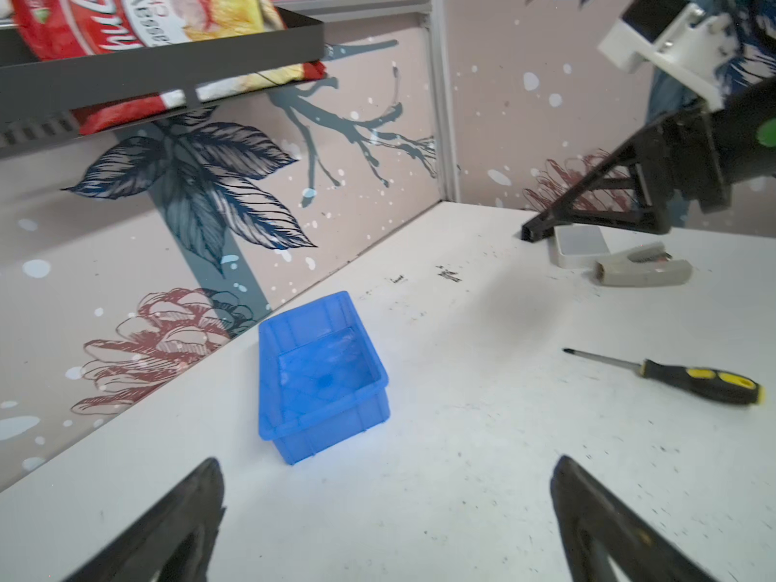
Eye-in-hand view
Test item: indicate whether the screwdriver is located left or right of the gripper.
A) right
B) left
A
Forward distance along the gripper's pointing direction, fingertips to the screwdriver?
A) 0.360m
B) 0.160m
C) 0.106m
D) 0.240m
B
